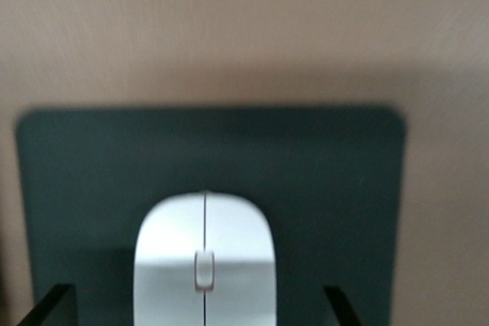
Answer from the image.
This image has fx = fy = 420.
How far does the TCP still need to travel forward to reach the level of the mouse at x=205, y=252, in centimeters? 0.6
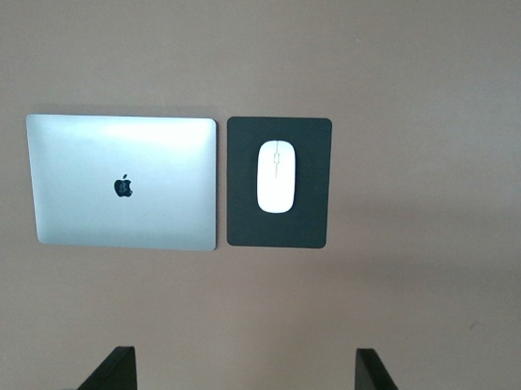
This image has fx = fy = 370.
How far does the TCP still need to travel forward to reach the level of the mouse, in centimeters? 42.8
